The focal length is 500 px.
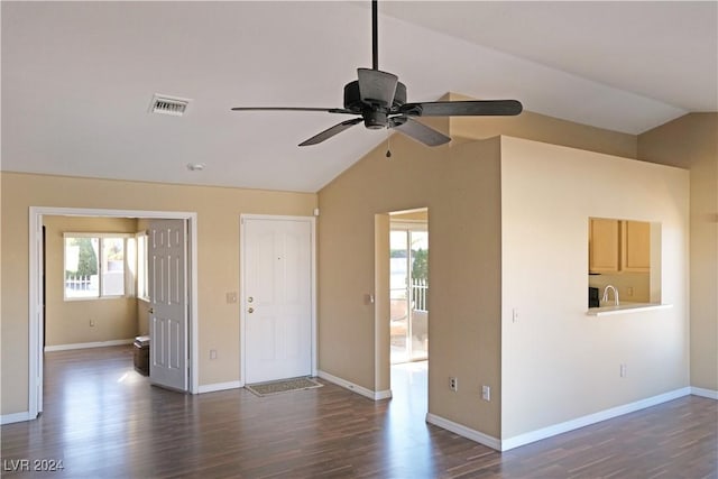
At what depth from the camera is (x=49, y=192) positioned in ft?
16.5

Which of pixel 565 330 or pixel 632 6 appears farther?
pixel 565 330

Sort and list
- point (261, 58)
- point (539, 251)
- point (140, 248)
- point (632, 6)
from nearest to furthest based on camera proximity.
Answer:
1. point (632, 6)
2. point (261, 58)
3. point (539, 251)
4. point (140, 248)

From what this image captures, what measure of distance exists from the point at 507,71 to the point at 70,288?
7.99 m

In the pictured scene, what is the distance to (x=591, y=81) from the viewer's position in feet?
15.3

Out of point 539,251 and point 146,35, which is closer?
point 146,35

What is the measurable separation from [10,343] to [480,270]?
446 cm

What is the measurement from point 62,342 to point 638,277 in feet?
29.0

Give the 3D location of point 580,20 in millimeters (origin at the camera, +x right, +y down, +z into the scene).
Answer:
(1419, -1401, 3219)

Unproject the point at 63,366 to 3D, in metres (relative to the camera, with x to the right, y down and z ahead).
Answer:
(-4.23, 1.81, 7.19)

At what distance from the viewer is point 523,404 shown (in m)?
4.18

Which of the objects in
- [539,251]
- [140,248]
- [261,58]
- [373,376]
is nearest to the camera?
[261,58]

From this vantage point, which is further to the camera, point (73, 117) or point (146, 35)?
point (73, 117)

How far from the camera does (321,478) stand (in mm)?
3572

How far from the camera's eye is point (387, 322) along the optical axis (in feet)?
18.6

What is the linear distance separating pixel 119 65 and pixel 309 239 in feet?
11.5

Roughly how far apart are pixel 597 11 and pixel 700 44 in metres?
1.06

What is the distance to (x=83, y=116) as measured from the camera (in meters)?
4.06

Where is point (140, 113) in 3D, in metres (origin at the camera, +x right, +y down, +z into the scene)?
(-1.80, -1.04, 4.14)

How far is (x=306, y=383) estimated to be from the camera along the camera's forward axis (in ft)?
20.4

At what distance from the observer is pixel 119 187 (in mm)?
5379

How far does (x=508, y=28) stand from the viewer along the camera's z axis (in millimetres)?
3453

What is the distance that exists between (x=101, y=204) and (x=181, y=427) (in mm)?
2446
